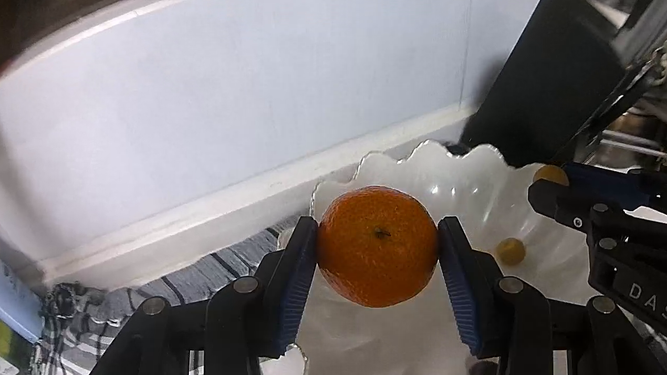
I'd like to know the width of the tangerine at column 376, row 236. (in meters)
0.042 metres

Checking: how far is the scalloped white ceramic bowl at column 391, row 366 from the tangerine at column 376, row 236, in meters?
0.175 metres

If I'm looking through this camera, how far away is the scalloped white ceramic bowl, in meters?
0.204 metres

